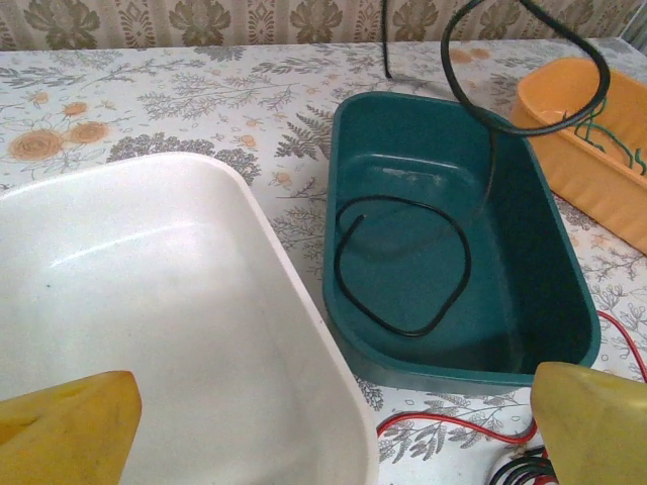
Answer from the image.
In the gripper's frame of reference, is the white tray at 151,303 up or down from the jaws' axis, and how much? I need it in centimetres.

It's 8 centimetres down.

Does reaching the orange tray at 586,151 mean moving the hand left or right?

It's right for the orange tray at 586,151.

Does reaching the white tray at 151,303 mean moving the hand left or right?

It's left for the white tray at 151,303.

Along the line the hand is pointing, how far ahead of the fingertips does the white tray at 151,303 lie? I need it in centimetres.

That'd be 15 centimetres.

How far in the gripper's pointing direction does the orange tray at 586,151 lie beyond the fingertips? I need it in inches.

Estimated 10 inches.

